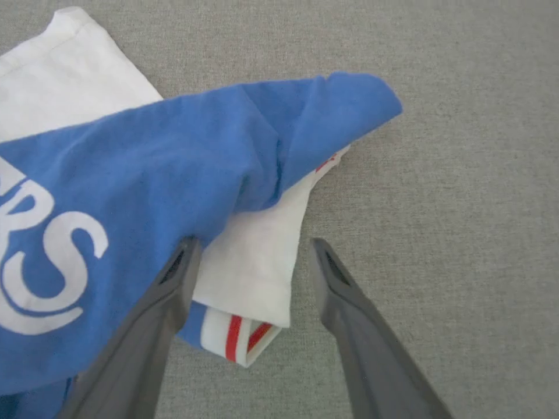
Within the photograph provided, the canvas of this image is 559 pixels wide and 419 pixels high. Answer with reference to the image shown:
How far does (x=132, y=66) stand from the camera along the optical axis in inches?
6.48

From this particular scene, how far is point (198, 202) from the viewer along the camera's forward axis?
10.0cm

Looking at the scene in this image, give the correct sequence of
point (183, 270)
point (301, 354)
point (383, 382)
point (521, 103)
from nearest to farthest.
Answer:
1. point (383, 382)
2. point (183, 270)
3. point (301, 354)
4. point (521, 103)

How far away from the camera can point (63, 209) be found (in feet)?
0.290

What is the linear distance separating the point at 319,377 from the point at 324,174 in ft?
0.329

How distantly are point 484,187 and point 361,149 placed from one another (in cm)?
7.4

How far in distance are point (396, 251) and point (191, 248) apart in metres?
0.108

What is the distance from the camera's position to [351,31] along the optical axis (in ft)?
0.647

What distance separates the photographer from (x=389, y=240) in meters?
0.155

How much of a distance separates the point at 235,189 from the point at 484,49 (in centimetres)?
21.9

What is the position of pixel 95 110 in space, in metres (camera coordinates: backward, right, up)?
(-0.154, -0.105, 0.057)

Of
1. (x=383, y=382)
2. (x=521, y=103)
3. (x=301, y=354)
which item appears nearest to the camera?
(x=383, y=382)

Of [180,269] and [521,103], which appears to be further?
[521,103]

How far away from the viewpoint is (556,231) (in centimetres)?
17.3

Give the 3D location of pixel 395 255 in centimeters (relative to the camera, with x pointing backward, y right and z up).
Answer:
(-15.4, 5.9, -2.4)

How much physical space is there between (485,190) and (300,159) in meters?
0.120

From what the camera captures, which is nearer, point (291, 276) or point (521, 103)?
point (291, 276)

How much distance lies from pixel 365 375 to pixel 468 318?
11.7 cm

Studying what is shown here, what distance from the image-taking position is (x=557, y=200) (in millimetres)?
179

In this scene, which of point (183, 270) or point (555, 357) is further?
point (555, 357)

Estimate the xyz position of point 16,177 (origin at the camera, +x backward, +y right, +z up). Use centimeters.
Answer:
(-9.3, -9.4, 1.2)

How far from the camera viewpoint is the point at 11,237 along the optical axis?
83mm

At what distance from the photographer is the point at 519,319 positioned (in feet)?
0.513
